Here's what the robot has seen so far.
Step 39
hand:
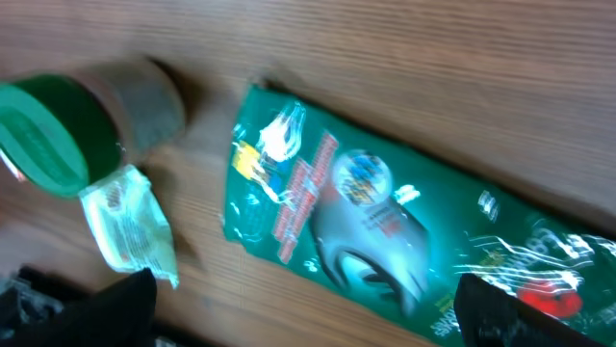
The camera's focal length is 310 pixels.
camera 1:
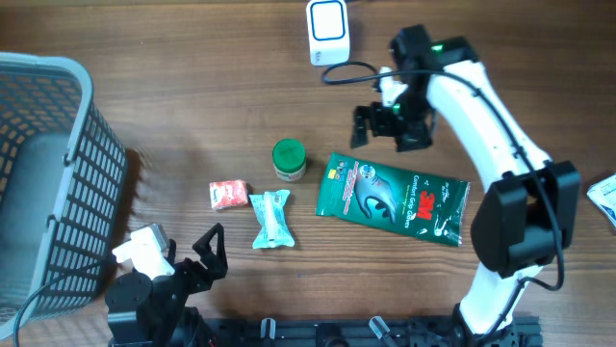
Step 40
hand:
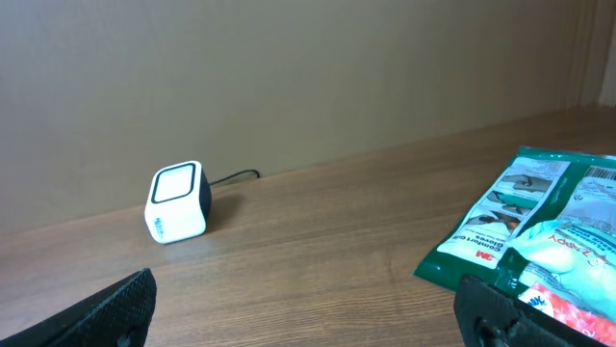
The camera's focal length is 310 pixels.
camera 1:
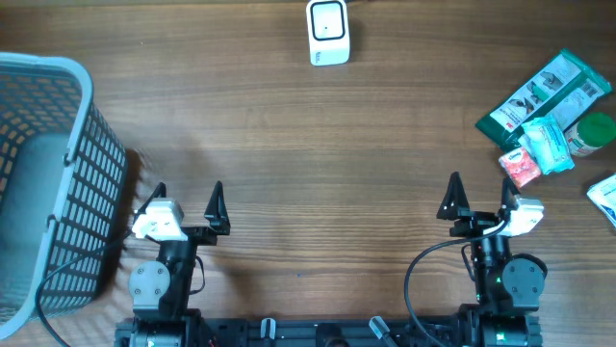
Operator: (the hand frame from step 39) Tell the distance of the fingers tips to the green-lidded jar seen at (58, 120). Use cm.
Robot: about 13.6 centimetres
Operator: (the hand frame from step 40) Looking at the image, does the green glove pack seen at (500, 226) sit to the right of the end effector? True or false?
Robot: true
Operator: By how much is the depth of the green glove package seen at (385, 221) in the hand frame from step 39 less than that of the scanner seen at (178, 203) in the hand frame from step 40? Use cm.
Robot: 28.8 centimetres
